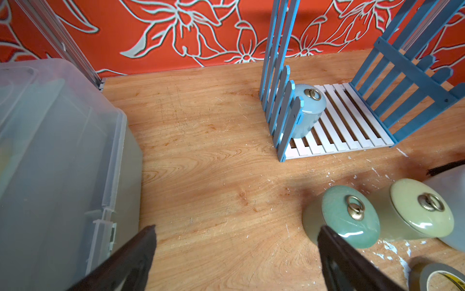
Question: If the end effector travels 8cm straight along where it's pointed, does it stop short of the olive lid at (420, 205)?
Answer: Yes

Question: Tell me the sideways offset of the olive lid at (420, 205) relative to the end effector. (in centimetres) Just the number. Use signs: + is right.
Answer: 26.7

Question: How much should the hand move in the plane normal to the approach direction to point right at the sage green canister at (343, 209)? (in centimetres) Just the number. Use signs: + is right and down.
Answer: 15.1, 9.6

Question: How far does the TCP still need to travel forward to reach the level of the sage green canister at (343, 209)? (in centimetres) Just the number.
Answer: 10.1

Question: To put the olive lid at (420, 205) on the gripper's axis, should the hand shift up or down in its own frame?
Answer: down

